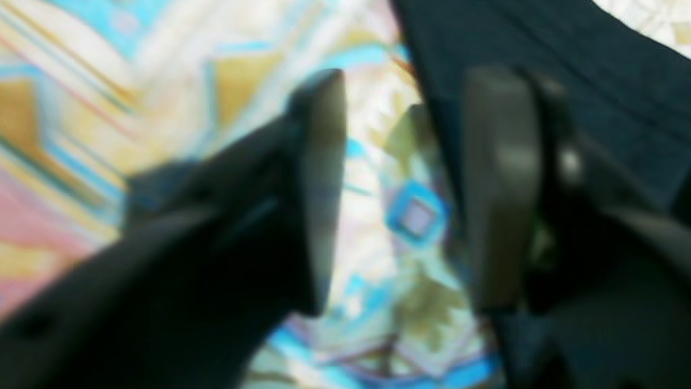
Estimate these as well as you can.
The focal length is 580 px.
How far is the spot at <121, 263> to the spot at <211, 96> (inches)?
2.8 inches
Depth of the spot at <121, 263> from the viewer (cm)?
7.4 centimeters
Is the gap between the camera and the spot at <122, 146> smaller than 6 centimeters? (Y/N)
N
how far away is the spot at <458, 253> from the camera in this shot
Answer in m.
0.144 meters
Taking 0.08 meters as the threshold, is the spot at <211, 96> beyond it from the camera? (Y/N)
Y
